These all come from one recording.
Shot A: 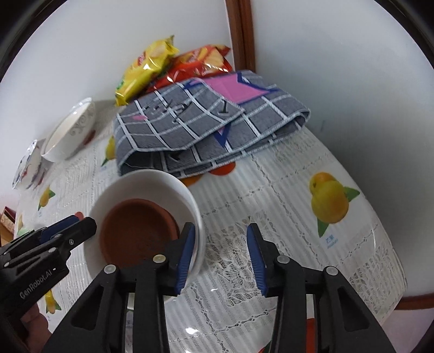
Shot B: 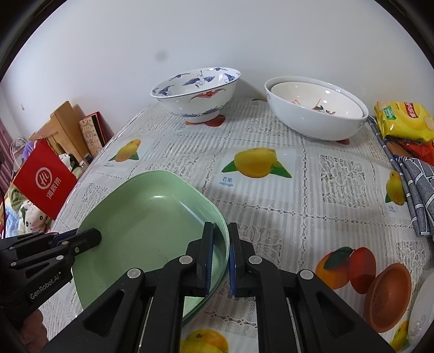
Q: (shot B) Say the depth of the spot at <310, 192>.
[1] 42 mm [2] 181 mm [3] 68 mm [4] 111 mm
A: 2
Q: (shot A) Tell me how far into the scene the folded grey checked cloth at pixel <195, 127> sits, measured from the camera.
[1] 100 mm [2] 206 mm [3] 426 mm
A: 2
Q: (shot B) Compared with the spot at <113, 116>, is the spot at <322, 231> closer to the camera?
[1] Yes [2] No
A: 1
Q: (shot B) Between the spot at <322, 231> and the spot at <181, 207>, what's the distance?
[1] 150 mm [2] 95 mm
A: 1
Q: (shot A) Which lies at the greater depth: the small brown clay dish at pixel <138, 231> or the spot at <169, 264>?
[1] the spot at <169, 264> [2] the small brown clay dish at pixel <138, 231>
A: 2
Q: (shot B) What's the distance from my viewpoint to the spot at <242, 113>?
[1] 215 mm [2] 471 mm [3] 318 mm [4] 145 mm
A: 3
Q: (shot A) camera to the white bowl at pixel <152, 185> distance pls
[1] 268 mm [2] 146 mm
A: 2
